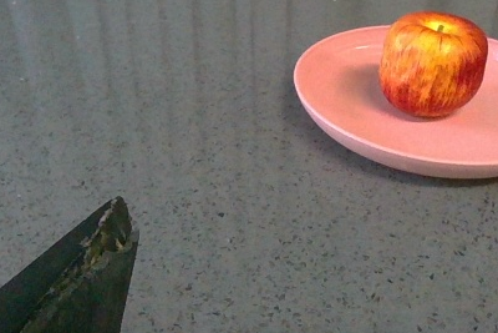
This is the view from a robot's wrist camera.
The real width of the apple is roughly 6.7 centimetres.
In this image, the depth of the apple is roughly 30.7 centimetres.
